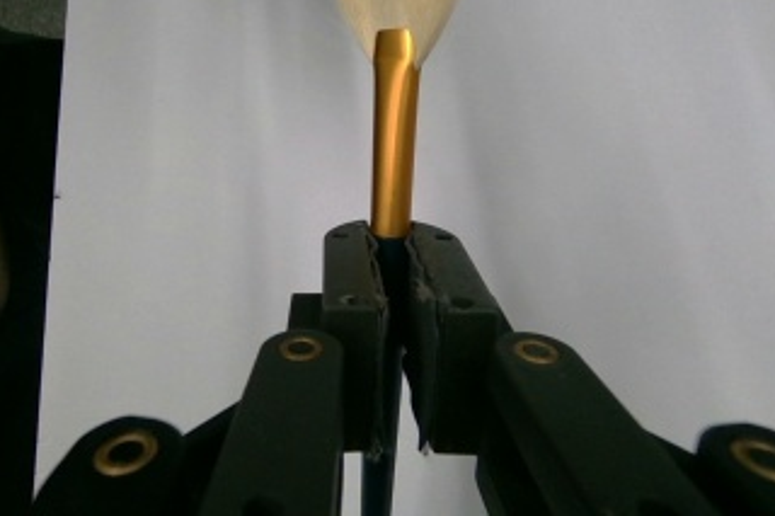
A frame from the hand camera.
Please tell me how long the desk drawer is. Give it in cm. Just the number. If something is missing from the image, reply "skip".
skip

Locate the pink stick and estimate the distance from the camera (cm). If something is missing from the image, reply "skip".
skip

